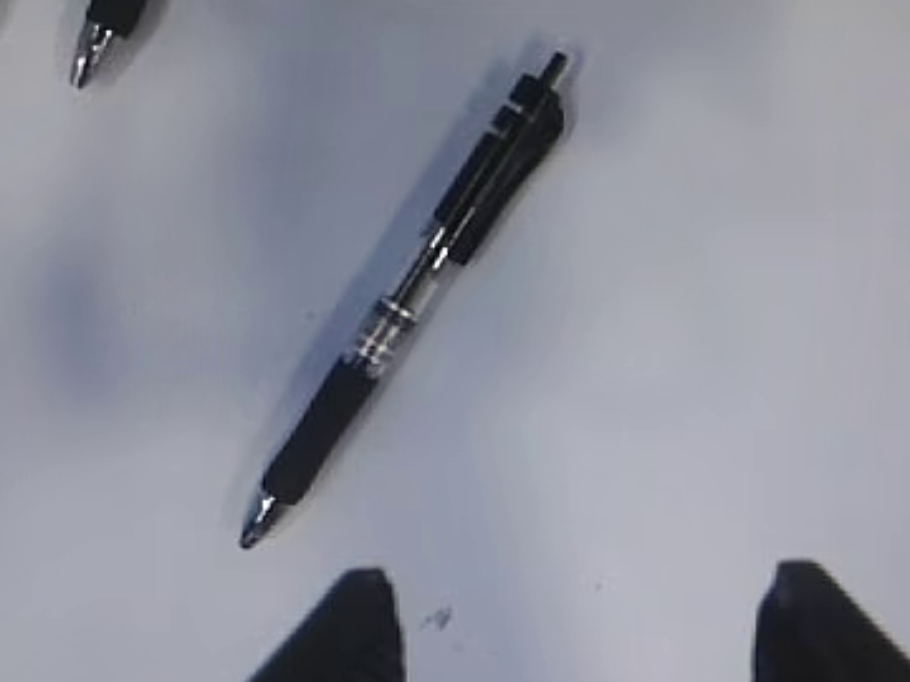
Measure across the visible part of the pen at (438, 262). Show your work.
Actual size ≈ 14.4 cm
Edge pixels: (254, 544), (568, 64)
Size in pixels = √((568 − 254)² + (544 − 64)²) = 574 px
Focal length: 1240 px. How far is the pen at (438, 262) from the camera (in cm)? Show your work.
Depth = focal length × actual size / size in pixels = 1240 × 14.4 / 574 = 31.1 cm
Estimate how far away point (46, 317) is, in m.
0.32
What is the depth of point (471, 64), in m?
0.31
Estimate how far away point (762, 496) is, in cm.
32.3
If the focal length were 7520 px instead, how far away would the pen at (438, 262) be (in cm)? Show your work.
Depth = focal length × actual size / size in pixels = 7520 × 14.4 / 574 = 188.7 cm
